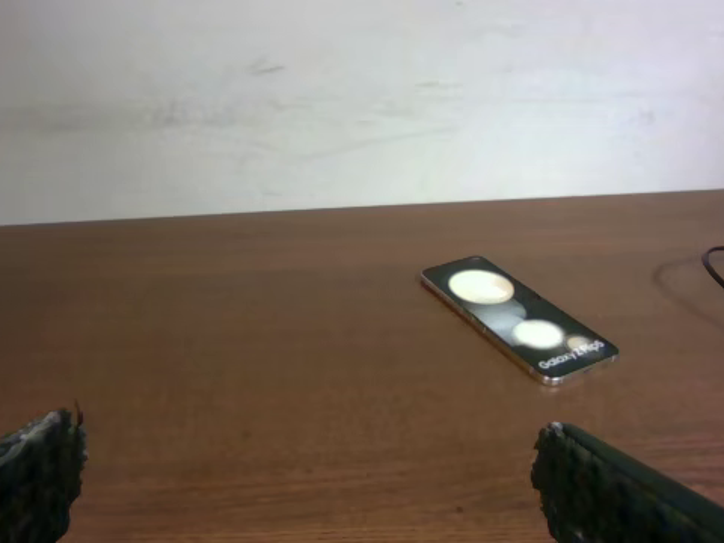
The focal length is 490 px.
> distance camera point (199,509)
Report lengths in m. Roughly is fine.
It's roughly 0.26 m from the lens.
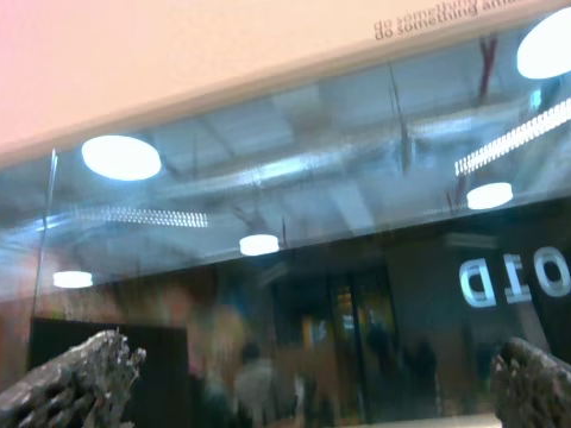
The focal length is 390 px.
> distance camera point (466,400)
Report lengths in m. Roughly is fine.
It's roughly 0.75 m from the lens.
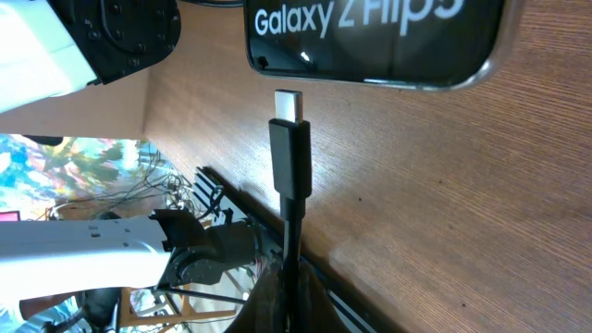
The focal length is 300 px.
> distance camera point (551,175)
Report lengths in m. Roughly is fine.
It's roughly 0.22 m from the lens.
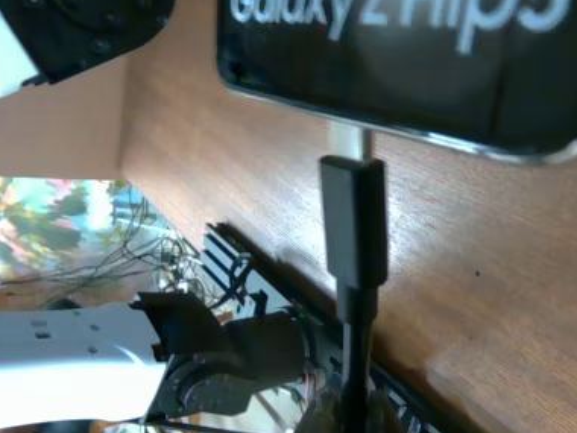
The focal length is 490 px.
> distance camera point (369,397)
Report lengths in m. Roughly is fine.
It's roughly 0.08 m from the lens.
